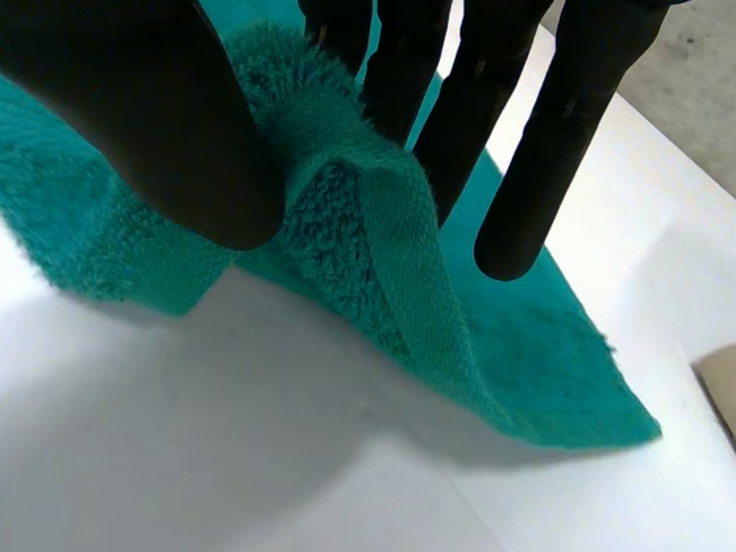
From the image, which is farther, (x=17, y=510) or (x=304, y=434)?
(x=304, y=434)

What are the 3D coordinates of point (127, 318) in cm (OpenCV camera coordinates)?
(-6.2, 1.1, 13.1)

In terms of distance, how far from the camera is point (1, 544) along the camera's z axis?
99 millimetres

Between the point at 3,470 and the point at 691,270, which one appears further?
the point at 691,270

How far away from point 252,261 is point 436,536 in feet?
0.300

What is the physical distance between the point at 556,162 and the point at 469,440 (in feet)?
0.283

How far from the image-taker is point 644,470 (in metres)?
0.197

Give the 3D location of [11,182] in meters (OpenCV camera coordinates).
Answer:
(-0.095, -0.025, 0.132)

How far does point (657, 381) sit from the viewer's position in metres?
0.243

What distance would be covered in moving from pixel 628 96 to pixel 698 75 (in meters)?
0.069

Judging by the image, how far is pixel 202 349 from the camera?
13.7 centimetres

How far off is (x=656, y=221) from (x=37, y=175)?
374mm

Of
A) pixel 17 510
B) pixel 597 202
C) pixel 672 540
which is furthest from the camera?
pixel 597 202

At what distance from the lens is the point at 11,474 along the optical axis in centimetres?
10.5

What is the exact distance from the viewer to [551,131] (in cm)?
12.8

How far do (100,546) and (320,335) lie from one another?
7.5 cm

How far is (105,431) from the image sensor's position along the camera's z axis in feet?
0.383

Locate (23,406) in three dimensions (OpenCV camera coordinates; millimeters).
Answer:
(-77, 29, 112)

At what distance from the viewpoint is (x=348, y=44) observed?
0.139 metres

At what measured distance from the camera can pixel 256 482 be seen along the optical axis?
126 millimetres

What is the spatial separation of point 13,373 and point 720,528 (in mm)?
240

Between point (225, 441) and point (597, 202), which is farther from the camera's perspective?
point (597, 202)

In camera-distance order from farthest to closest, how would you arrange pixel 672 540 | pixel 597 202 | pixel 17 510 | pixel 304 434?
pixel 597 202
pixel 672 540
pixel 304 434
pixel 17 510
